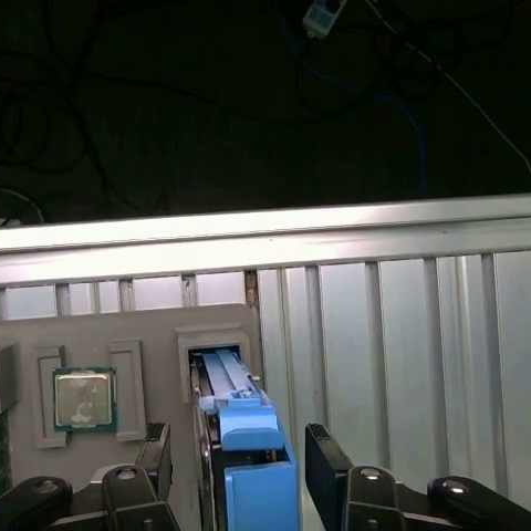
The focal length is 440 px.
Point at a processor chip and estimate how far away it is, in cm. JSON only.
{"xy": [84, 399], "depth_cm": 25.5}
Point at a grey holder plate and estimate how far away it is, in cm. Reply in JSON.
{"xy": [154, 332], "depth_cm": 26.9}
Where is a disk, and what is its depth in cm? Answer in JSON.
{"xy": [249, 427], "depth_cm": 12.5}
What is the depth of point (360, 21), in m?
1.127
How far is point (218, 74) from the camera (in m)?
1.112
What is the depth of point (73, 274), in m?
0.276
